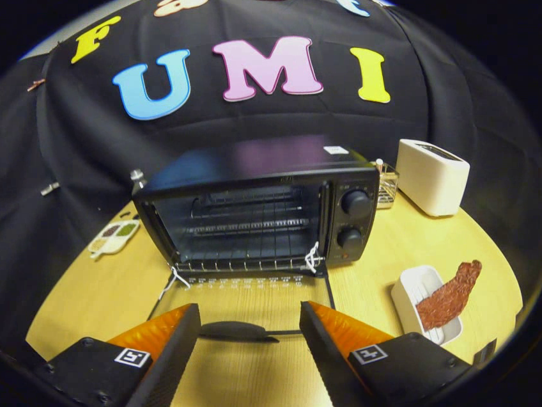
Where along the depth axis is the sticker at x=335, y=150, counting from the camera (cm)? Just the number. 30.4
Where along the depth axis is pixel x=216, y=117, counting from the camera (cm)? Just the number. 66.4
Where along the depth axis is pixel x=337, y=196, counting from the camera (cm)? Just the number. 24.5
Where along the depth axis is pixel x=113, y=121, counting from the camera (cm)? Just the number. 59.3
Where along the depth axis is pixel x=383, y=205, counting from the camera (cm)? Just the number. 47.1
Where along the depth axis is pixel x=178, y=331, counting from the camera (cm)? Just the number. 8.7
